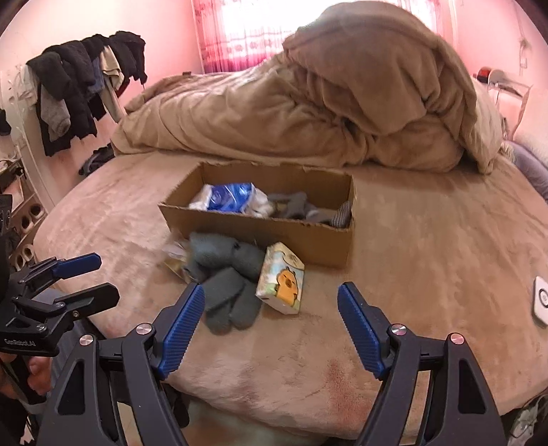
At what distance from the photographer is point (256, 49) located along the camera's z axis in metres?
2.127

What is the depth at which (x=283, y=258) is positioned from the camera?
226 mm

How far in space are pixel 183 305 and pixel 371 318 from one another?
0.084m

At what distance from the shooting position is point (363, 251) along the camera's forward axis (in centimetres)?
27.5

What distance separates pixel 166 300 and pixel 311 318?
0.584 feet

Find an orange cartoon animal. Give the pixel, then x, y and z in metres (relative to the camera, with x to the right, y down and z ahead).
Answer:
(282, 278), at (0.008, 0.054, 0.211)

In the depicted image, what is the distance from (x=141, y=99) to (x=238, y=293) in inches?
35.05

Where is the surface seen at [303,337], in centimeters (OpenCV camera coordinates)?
(3.1, 11.7, 20.3)

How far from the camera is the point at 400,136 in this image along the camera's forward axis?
0.403m

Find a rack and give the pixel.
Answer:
(78, 88)

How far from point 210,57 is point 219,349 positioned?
10.757 feet

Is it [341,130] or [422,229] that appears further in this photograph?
[341,130]

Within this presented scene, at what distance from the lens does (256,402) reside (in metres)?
0.164

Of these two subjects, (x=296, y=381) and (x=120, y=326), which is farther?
(x=120, y=326)

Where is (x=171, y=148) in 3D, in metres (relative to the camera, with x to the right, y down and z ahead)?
(-0.319, -0.235, 0.610)

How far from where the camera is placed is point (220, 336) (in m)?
0.212

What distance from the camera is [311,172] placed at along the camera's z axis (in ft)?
1.035

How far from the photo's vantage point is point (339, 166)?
0.457 meters

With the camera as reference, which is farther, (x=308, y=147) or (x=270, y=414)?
(x=308, y=147)
